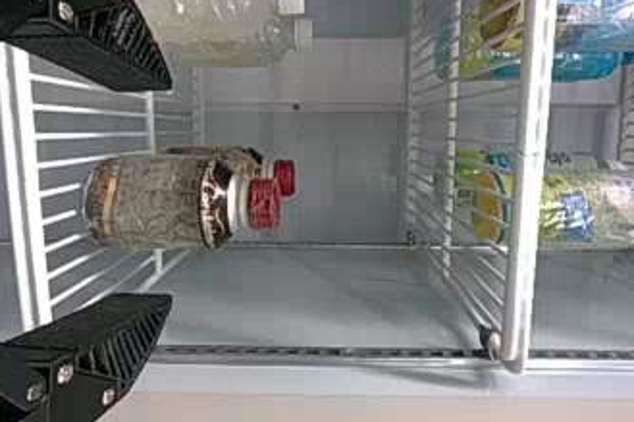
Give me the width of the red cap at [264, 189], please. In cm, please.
Roughly 2.2cm.
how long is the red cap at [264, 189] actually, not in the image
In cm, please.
I'd put the red cap at [264, 189] at 3.6cm.
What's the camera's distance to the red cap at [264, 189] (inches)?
It's 11.7in away.
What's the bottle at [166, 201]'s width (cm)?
About 6.2cm, judging by the image.
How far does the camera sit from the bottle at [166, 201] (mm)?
The bottle at [166, 201] sits about 280mm away.
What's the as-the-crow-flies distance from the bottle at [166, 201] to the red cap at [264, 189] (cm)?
Best guess: 6.6cm.
